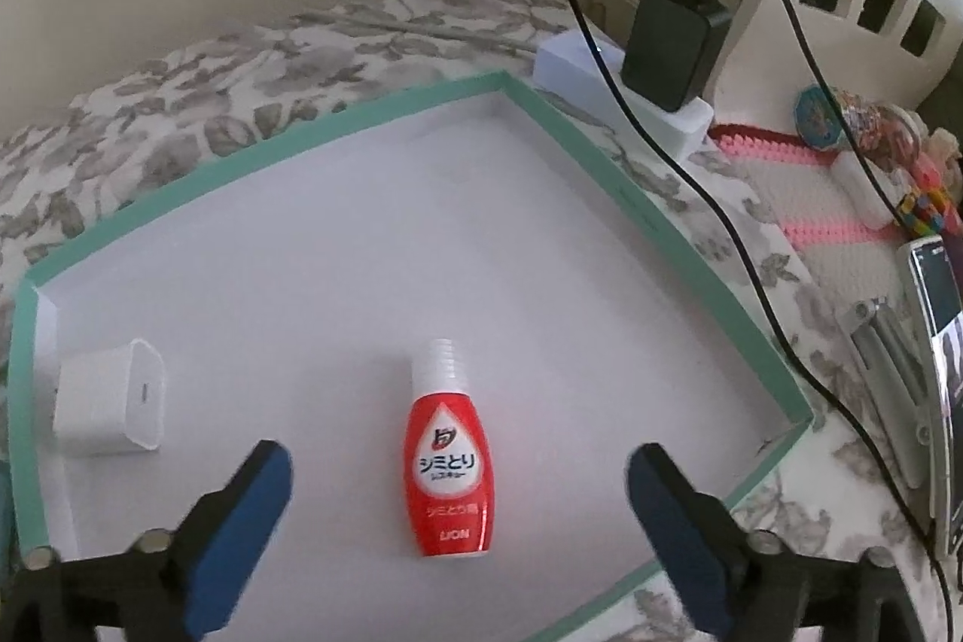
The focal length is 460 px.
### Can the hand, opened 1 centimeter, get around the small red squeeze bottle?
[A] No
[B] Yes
A

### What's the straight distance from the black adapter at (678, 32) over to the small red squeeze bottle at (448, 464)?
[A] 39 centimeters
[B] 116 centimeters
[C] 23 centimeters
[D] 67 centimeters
C

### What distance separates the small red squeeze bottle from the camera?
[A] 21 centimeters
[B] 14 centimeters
B

